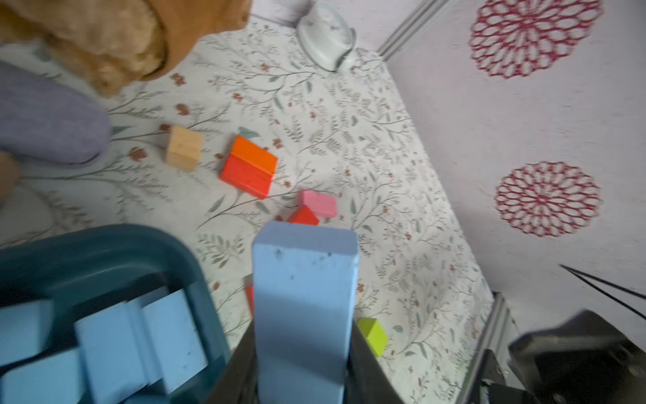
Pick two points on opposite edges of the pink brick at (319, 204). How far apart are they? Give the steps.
Physical span ≈ 5.8 cm
Edge pixels: (298, 198), (336, 209)
Span in pixels = √((336 - 298)² + (209 - 198)²) = 40 px
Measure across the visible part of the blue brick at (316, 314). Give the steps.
Physical span ≈ 2.8 cm
Edge pixels: (255, 311), (352, 316)
Span in pixels = √((352 - 255)² + (316 - 311)²) = 97 px
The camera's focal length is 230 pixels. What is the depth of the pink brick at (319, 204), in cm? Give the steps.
Distance from the camera = focal length · physical span / span in pixels = 230 · 5.8 / 40 = 33.4 cm
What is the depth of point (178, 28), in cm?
19.0
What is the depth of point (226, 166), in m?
0.25
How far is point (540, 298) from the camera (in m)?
0.57
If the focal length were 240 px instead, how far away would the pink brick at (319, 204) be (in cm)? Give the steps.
Distance from the camera = focal length · physical span / span in pixels = 240 · 5.8 / 40 = 34.8 cm
